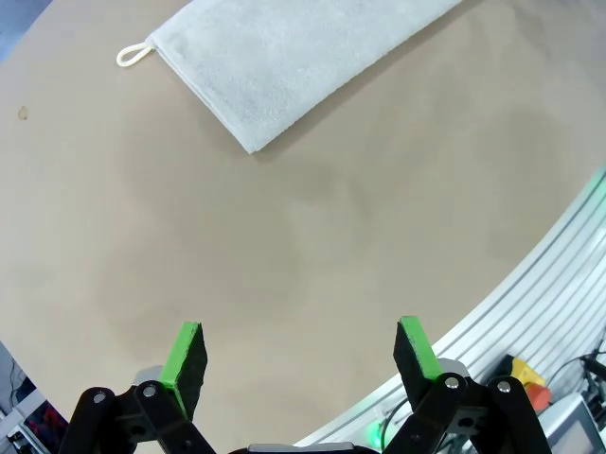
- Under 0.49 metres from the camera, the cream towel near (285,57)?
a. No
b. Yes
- b
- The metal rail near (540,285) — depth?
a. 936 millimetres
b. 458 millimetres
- b
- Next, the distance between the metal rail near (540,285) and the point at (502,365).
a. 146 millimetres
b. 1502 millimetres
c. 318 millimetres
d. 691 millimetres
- a
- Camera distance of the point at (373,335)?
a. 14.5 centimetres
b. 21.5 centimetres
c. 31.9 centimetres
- c
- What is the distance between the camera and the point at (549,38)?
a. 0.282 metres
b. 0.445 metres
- a
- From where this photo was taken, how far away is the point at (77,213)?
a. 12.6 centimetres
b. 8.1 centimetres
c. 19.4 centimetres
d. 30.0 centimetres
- d
